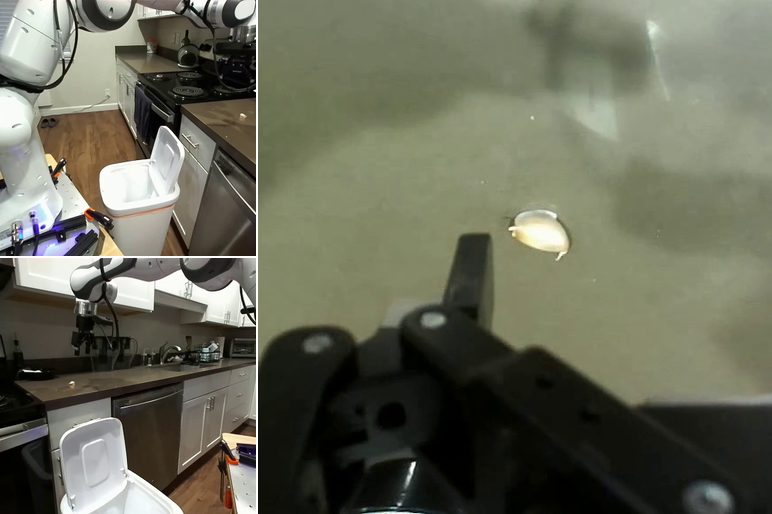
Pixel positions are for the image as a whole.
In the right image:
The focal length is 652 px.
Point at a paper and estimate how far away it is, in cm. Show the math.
Position in the image: (543, 233)
Edges: (513, 216), (571, 243)
Size in pixels = sqrt((571 - 513)**2 + (243 - 216)**2) = 64 px
Actual size ~ 3.3 cm
Distance from the camera = focal length * actual size / size in pixels = 652 * 3.3 / 64 = 33.6 cm
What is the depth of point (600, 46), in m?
0.286
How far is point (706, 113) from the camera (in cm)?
30.0
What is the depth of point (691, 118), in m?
0.302
